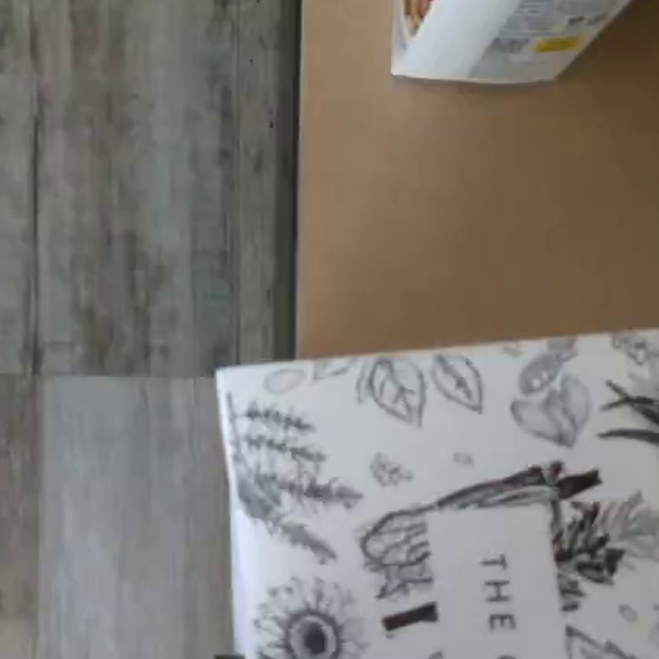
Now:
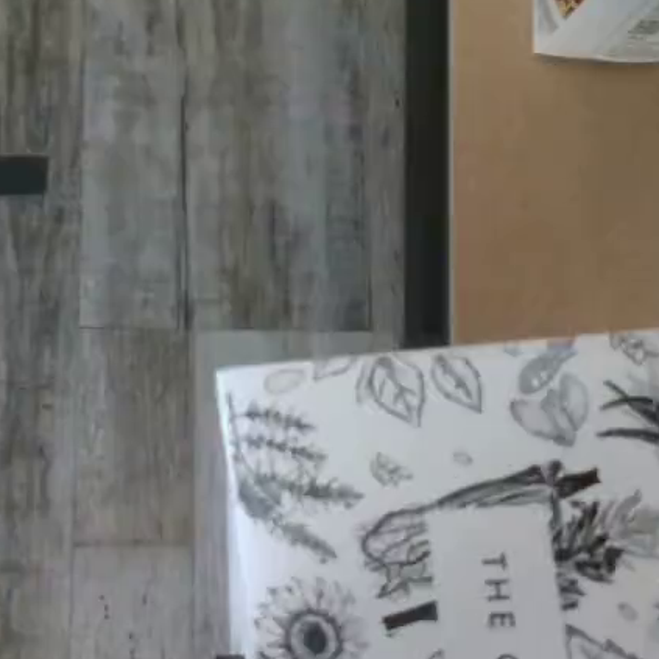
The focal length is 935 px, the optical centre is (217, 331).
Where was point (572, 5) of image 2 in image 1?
[417, 22]
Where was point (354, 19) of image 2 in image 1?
[226, 32]
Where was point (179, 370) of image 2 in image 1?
[26, 420]
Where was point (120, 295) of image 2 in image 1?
out of view
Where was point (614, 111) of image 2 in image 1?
[482, 139]
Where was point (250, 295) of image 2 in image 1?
[106, 337]
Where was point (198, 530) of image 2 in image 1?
[42, 599]
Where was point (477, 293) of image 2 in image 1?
[324, 345]
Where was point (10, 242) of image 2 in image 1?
out of view
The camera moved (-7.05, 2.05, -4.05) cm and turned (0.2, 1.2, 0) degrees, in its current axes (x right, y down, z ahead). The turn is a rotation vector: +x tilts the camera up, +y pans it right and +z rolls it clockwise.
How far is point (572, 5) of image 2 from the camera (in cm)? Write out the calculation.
Same point in image 1: (417, 22)
Lens distortion: small
Without the rotation = (417, 22) rotated by (-0.2, -1.2, 0) degrees = (396, 27)
Disparity in x = 396 − 572 = -176 px
Pixels from centre = 396 − 217 = 179 px
Depth = (focal length × move right − pixels from centre × move ahead) / disparity = (935 × (-7.05) − 179 × (-4.05)) / (-176) = (-6591.75 − (-724.95)) / (-176) = -5866.8 / (-176) = 33.3 cm
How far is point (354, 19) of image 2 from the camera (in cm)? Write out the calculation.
Same point in image 1: (226, 32)
Lens distortion: small
Without the rotation = (226, 32) rotated by (-0.2, -1.2, 0) degrees = (206, 36)
Disparity in x = 206 − 354 = -148 px
Pixels from centre = 206 − 217 = -11 px
Depth = (focal length × move right − pixels from centre × move ahead) / disparity = (935 × (-7.05) − (-11) × (-4.05)) / (-148) = (-6591.75 − 44.55) / (-148) = -6636.3 / (-148) = 44.8 cm
